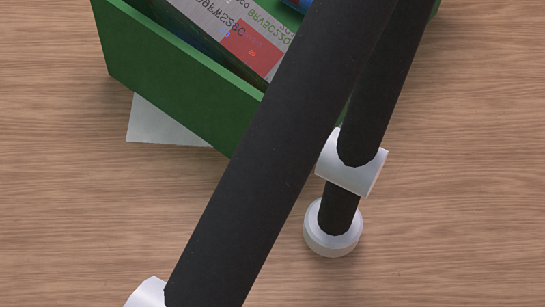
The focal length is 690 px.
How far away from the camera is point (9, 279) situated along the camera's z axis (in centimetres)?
80.2

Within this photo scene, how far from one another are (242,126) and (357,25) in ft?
1.539

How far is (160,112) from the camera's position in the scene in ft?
3.041

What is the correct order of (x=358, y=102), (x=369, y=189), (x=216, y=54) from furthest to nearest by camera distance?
(x=216, y=54)
(x=369, y=189)
(x=358, y=102)

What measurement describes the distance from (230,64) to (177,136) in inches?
5.72

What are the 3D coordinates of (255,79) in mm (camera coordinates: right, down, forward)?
(-19, -85, 786)

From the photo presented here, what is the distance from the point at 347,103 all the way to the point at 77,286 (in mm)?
404

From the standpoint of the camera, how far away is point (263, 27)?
0.757 meters

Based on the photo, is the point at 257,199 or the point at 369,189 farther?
the point at 369,189

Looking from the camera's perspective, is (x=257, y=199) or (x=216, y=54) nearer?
(x=257, y=199)

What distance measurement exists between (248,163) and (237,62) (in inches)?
17.39

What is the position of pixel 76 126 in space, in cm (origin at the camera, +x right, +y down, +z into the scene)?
(-25.9, -3.5, 91.2)

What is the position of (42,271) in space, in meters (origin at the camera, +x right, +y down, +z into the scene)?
(-0.270, 0.138, 0.808)

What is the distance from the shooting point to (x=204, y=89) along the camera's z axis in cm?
80.3

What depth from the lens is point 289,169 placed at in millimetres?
348

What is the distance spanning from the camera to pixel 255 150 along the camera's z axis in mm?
349

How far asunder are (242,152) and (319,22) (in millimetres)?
77

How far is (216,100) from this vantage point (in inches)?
31.67

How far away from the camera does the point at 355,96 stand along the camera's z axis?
61.6 cm

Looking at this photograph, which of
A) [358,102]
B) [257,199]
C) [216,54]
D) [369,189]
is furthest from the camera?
[216,54]

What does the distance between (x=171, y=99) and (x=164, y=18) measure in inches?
4.05

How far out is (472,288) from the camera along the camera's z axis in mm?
824
